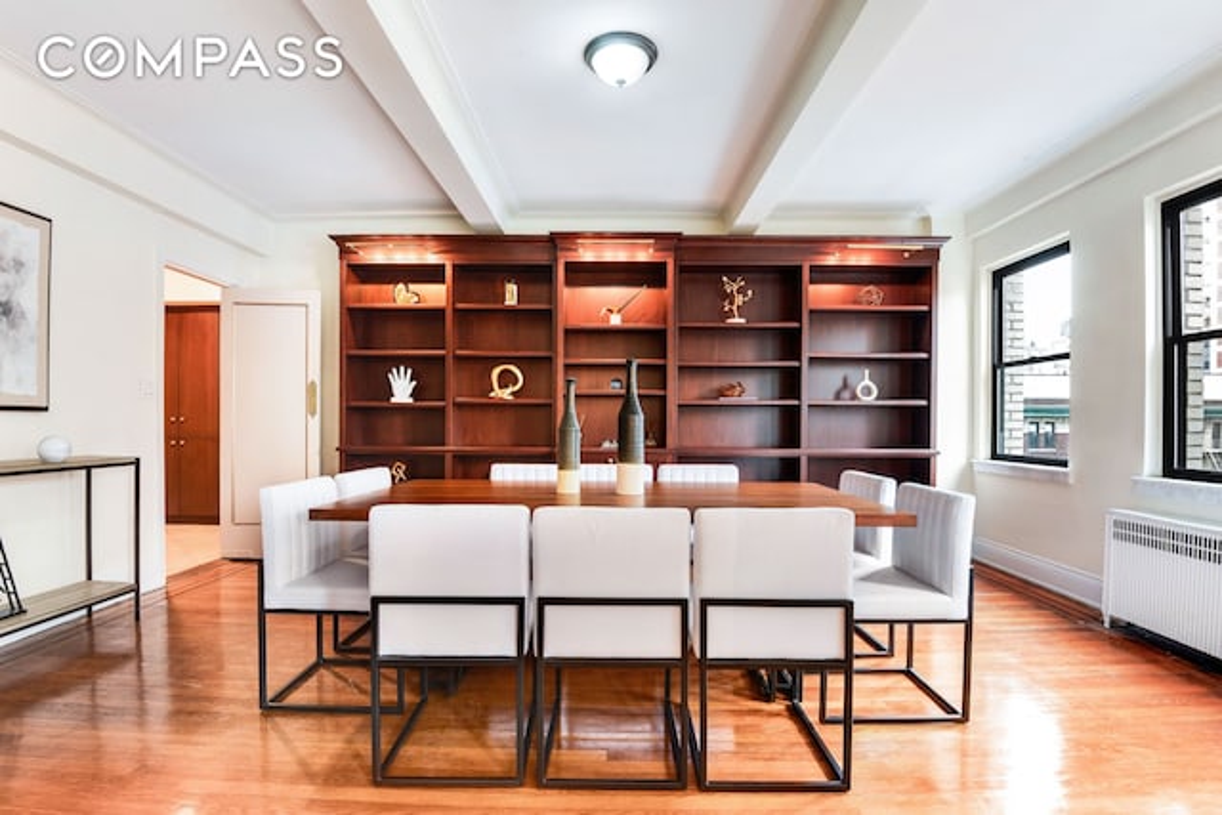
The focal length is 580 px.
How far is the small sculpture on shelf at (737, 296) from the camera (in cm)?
461.3
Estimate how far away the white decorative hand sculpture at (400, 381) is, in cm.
446.5
